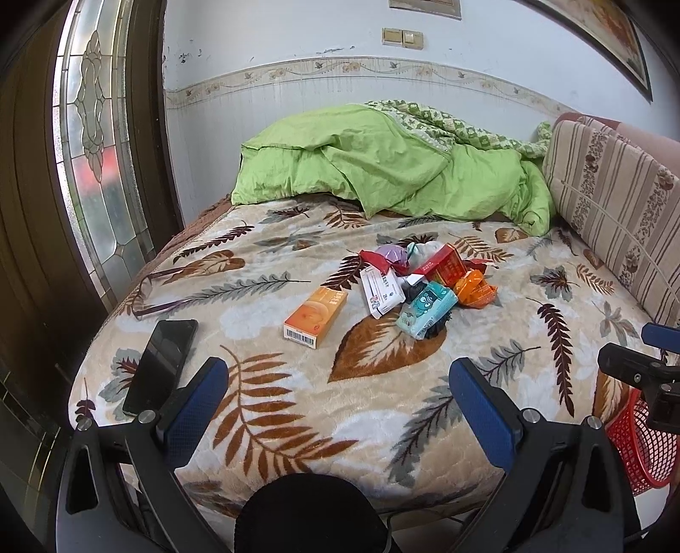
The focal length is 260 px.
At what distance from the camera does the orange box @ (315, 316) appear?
I'd say 31.3 cm.
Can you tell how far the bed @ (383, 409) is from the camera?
24.4 cm from the camera.
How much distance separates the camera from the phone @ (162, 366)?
I'd estimate 25.0 cm.
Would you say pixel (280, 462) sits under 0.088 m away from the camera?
Nope.
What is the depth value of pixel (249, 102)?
Pixel (249, 102) sits about 82.4 cm away.
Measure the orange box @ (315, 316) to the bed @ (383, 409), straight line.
About 13.4 cm apart.
